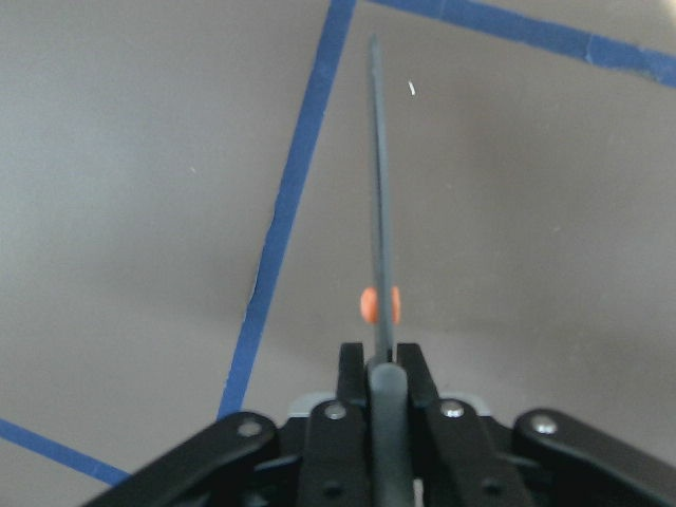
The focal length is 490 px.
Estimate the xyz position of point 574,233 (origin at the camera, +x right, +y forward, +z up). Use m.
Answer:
(0.085, 0.185, 0.007)

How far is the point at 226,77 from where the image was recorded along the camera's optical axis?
200mm

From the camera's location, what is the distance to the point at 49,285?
0.745 feet

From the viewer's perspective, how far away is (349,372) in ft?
0.434

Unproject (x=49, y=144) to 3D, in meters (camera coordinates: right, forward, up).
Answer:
(-0.131, 0.217, 0.048)

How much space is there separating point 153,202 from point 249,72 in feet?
0.226

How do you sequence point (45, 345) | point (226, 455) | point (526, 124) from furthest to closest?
point (45, 345)
point (526, 124)
point (226, 455)

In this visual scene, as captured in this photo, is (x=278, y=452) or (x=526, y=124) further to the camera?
(x=526, y=124)

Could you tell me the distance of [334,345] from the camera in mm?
207

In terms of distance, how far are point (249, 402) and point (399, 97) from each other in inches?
5.62

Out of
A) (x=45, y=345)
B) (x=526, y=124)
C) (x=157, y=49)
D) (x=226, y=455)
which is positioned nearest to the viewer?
(x=226, y=455)

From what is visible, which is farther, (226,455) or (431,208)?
(431,208)

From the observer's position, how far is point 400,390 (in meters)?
0.125

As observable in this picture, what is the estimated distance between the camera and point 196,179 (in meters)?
0.208

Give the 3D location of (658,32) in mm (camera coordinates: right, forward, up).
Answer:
(109, 171, 77)

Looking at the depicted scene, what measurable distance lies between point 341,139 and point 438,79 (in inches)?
1.69

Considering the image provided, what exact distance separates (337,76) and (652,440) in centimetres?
18.7

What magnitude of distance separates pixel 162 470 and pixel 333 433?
0.033 m

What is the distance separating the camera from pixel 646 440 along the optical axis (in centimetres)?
19.0

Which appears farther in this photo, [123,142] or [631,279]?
[123,142]

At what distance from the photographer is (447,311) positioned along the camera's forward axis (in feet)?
0.644

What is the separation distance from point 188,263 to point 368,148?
0.091 m

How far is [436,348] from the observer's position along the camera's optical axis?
19.9 centimetres
